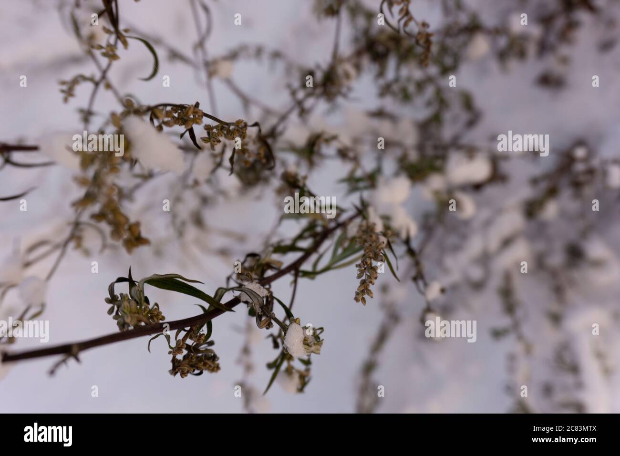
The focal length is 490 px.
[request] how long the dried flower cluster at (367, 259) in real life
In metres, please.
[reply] 0.027
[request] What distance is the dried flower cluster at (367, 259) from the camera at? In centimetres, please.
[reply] 15.9
